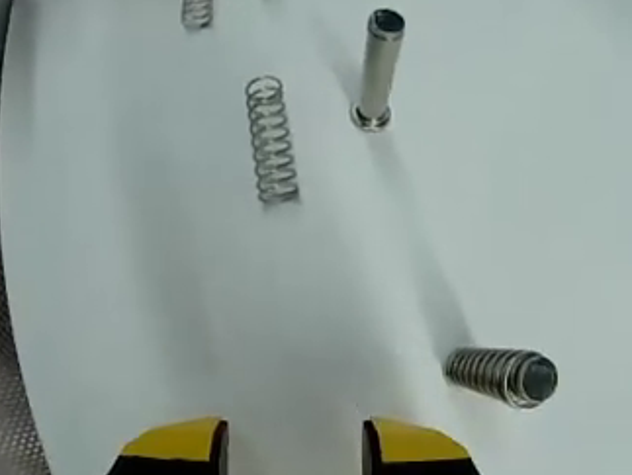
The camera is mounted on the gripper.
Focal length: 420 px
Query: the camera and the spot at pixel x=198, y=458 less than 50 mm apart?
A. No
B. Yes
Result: A
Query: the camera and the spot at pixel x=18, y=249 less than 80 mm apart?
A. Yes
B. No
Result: B
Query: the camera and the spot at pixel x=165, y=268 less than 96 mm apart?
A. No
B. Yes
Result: A
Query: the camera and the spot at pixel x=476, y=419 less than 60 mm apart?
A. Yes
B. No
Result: B
